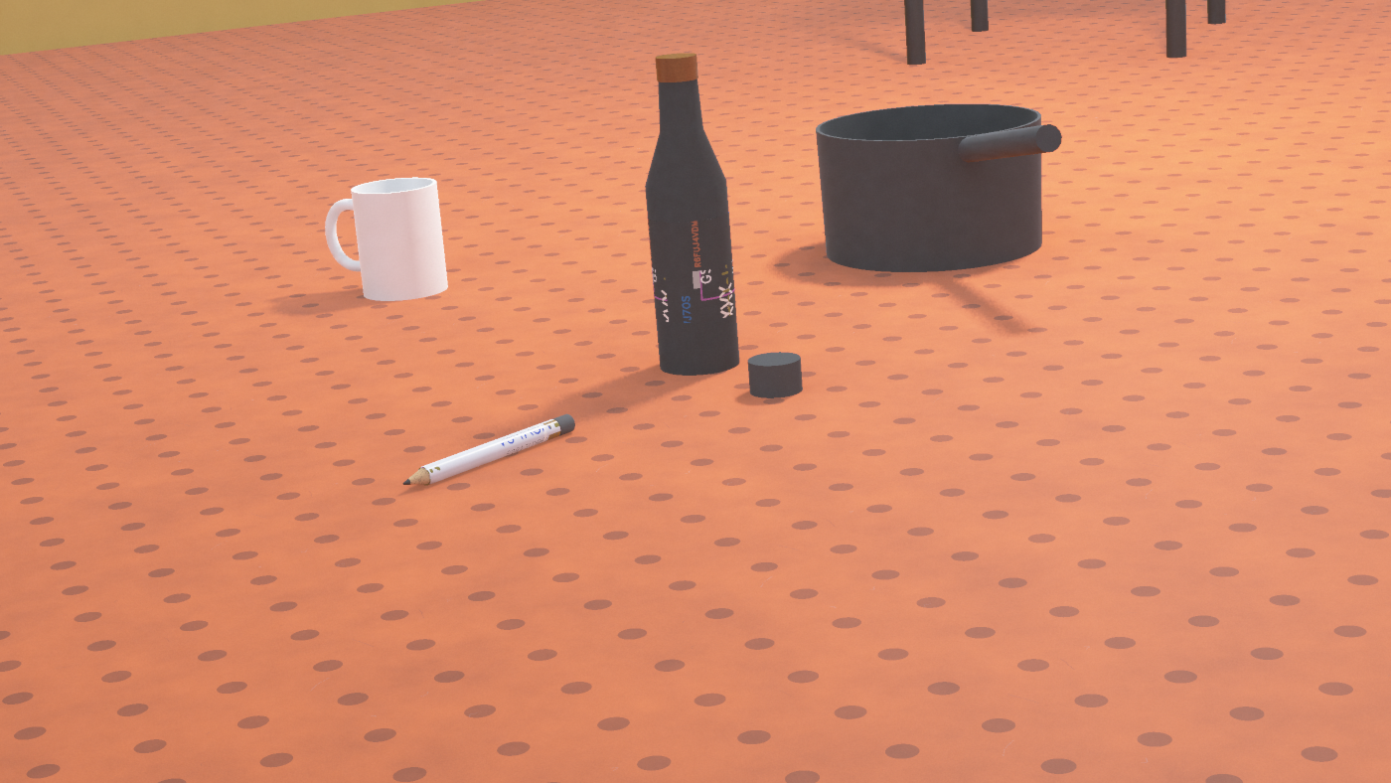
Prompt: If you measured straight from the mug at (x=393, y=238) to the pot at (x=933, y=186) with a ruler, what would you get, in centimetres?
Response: approximately 47 centimeters

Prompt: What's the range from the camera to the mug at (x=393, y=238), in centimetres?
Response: approximately 190 centimeters

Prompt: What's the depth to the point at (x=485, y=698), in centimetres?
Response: approximately 105 centimeters

